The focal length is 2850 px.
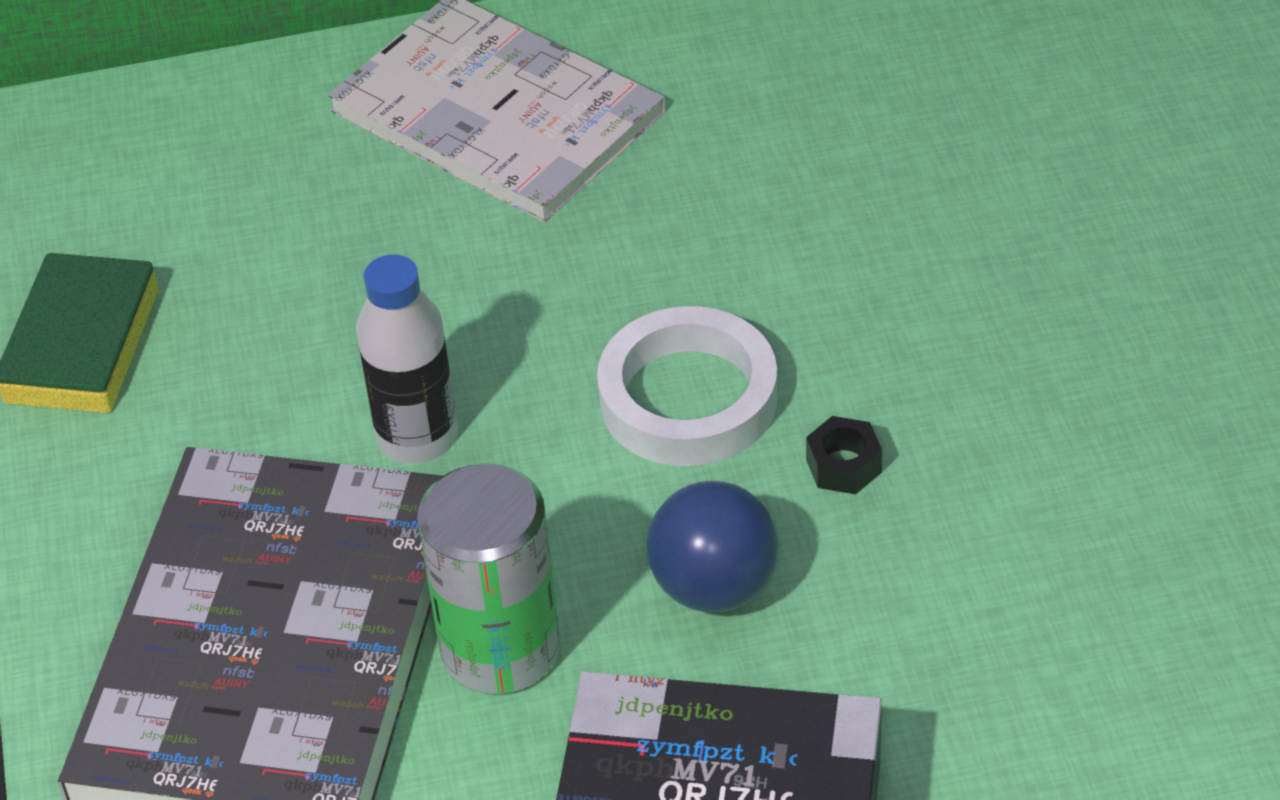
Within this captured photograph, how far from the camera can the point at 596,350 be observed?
1709 millimetres

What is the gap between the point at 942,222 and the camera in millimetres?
1767

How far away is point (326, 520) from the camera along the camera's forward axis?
159.2cm

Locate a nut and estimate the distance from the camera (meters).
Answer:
(843, 440), 1.640 meters

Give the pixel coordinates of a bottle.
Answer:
(405, 364)

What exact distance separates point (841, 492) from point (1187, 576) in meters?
0.199

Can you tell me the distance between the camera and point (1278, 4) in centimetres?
188.7

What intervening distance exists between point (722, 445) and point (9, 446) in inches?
16.59

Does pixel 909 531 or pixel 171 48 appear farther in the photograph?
pixel 171 48

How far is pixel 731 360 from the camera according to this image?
1695 mm

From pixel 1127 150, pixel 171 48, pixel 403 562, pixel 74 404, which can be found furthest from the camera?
pixel 171 48

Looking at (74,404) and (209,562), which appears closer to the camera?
(209,562)

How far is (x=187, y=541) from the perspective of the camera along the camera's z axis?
158.7 centimetres

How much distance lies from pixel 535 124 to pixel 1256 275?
0.462 meters

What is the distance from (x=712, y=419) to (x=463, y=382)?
16.1cm

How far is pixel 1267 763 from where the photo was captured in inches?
58.59

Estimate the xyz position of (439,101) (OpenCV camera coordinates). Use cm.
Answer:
(-13.0, -19.3, 184.3)

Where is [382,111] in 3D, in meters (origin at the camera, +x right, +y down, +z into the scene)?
(-0.166, -0.186, 1.840)

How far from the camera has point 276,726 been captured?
149.9cm
